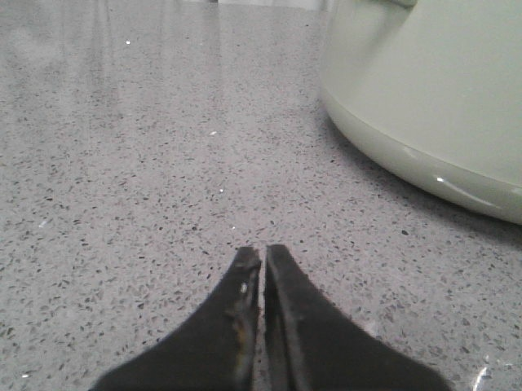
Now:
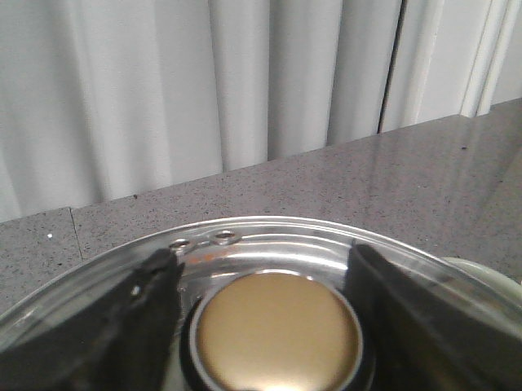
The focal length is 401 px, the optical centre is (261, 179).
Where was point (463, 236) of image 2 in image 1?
out of view
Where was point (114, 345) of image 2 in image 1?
on the gripper
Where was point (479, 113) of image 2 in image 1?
out of view
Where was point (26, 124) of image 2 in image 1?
out of view
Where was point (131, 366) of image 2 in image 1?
on the gripper
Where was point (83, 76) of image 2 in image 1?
out of view
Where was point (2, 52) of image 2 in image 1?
out of view
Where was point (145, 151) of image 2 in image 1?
out of view
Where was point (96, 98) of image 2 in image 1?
out of view
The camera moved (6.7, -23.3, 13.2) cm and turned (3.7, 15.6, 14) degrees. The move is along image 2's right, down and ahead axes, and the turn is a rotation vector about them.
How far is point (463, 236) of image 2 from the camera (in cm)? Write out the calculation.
Same point in image 1: out of view, so can't triangulate
Depth: about 44.4 cm
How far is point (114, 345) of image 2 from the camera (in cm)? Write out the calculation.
Same point in image 1: it moves with the camera, so can't triangulate
Depth: about 7.7 cm
